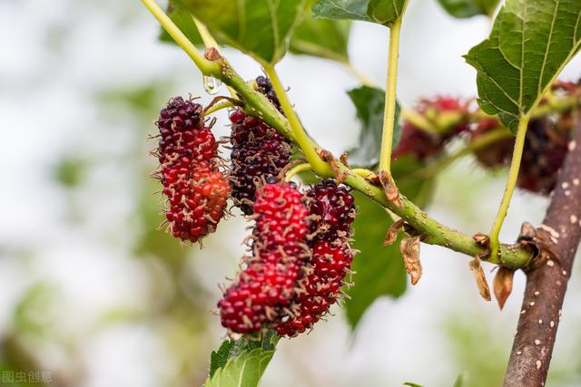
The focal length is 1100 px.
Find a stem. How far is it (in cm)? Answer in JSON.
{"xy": [390, 99], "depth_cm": 22.2}
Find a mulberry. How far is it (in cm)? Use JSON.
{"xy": [189, 171], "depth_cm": 21.3}
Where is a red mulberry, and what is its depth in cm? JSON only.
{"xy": [322, 257], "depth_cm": 20.7}
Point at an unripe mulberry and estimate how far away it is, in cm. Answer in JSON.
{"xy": [269, 261], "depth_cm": 19.8}
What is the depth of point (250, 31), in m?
0.201
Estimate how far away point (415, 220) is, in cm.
22.4
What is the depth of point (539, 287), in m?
0.248
